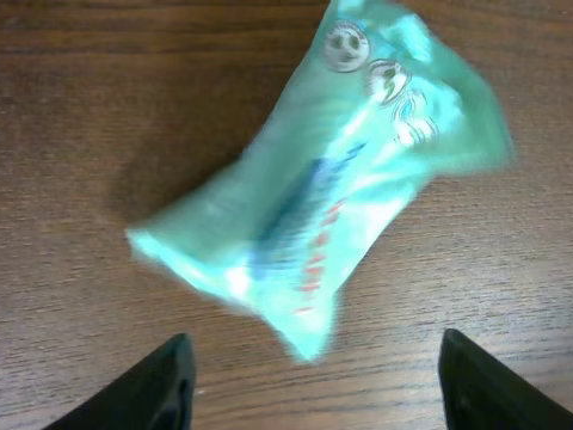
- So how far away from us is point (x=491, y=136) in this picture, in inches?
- Approx. 6 in.
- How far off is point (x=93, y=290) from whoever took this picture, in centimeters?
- Approx. 16 cm.
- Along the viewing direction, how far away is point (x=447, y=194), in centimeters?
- Approx. 17 cm.
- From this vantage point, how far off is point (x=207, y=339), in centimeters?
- Approx. 17 cm.
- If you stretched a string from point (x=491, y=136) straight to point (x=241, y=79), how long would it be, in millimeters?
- Approx. 107 mm.
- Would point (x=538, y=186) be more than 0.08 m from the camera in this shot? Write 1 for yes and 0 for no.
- 1
